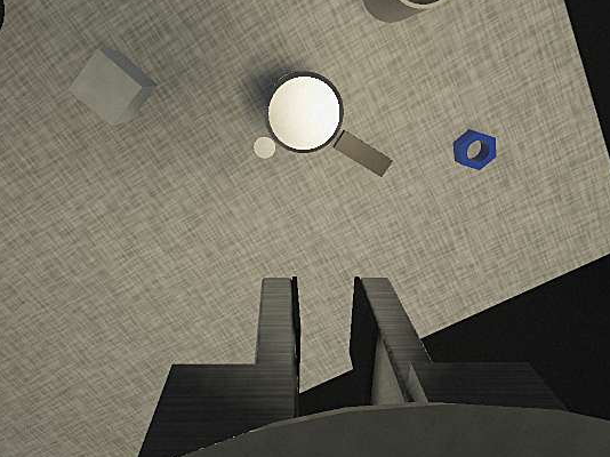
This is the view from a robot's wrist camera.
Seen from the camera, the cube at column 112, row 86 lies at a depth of 364 millimetres.
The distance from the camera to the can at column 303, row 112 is 315 millimetres.
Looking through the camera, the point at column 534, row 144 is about 461 millimetres away.
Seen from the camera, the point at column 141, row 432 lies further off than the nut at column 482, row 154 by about 151 millimetres.
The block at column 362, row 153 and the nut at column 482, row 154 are 138 millimetres apart.
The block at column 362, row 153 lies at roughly 441 millimetres from the camera.
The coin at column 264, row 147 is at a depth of 443 millimetres.
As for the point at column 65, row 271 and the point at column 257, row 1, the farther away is the point at column 65, row 271.
